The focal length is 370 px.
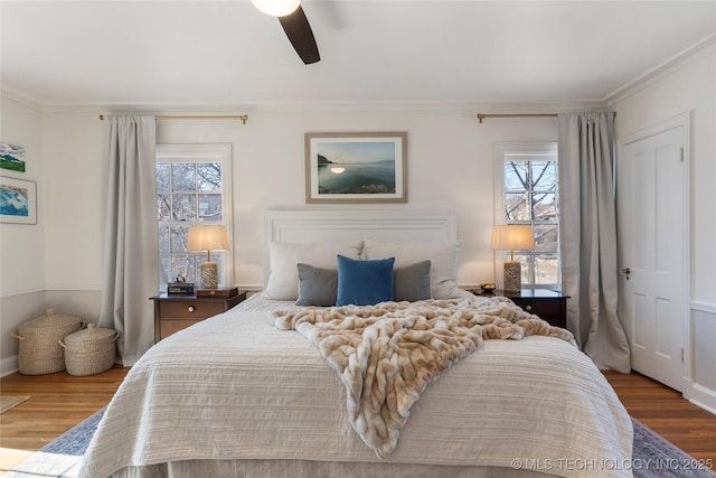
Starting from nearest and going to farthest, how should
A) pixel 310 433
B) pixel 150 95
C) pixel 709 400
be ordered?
pixel 310 433, pixel 709 400, pixel 150 95

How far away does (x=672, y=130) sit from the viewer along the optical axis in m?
2.80

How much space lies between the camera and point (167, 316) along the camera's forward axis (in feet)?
10.00

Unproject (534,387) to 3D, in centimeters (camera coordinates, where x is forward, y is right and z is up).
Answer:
(146, 70, -59)

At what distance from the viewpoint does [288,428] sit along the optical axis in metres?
1.50

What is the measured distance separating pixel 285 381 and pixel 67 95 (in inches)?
140

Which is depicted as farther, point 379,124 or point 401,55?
point 379,124

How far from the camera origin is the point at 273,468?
1.53 meters

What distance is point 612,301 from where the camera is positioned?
3297 mm

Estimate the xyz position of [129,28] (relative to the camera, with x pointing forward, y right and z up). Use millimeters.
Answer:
(2252, -1406, 1293)

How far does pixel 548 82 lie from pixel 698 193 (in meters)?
1.37

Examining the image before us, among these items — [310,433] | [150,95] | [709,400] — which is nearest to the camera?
[310,433]

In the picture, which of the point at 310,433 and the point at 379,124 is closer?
the point at 310,433

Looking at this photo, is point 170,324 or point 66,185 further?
point 66,185

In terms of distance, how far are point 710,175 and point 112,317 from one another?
16.5 feet

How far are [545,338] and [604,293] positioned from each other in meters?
2.11

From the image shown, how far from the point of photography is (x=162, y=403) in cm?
151

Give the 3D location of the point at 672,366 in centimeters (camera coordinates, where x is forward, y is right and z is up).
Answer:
(284, 244, -99)

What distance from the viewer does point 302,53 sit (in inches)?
79.7

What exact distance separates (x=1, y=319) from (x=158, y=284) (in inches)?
50.3

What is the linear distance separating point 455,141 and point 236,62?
208cm

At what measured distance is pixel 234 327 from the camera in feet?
6.26

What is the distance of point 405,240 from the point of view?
3523 millimetres
